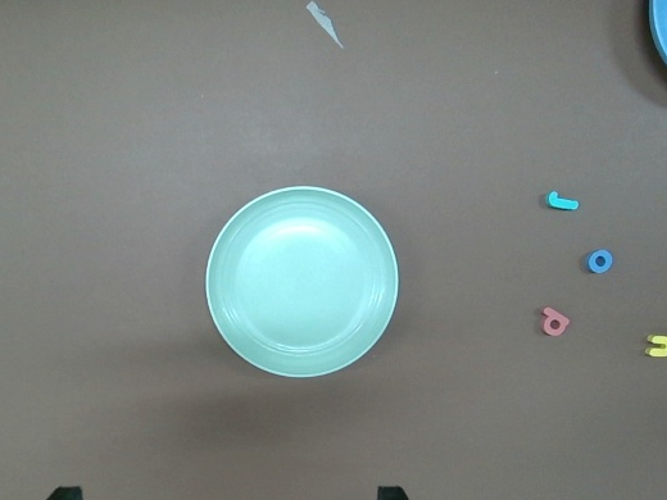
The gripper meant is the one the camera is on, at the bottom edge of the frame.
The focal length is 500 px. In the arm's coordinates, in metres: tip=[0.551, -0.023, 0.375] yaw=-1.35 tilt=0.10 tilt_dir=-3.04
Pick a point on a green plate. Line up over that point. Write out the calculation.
Green plate: pixel (302, 281)
Where the gripper would land: (257, 303)
Gap right in the image ≈ 0.048 m
Gap up in the image ≈ 0.023 m
Image right, in the arm's axes = (cos(yaw), sin(yaw)) = (cos(-1.35), sin(-1.35)) = (0.219, -0.976)
Image up, in the arm's axes = (-sin(yaw), cos(yaw)) = (0.976, 0.219)
Move = gap right * image right + gap up * image up = 0.048 * (0.219, -0.976) + 0.023 * (0.976, 0.219) = (0.033, -0.042) m
Target = tip + move = (0.551, -0.023) + (0.033, -0.042) = (0.584, -0.065) m
Distance to move = sqrt(0.033^2 + (-0.042)^2) = 0.053 m
Lined up already (within 0.02 m)? 0.053 >= 0.02, so no
